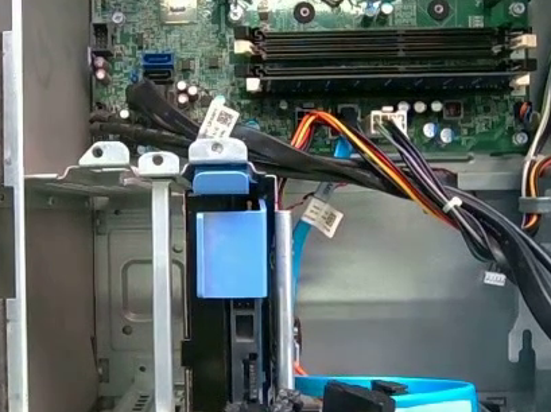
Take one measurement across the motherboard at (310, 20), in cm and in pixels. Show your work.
True size ≈ 24.5 cm
Opposite edges: (93, 20), (528, 20)
Size in the image = 528 − 93 = 435 px
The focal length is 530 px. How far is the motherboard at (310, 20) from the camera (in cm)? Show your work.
Depth = focal length × true size / size in the image = 530 × 24.5 / 435 = 29.9 cm
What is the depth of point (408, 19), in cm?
29.7
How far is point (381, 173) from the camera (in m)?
0.248
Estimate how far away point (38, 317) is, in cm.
21.9
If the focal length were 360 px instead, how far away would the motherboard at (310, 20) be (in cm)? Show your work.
Depth = focal length × true size / size in the image = 360 × 24.5 / 435 = 20.3 cm
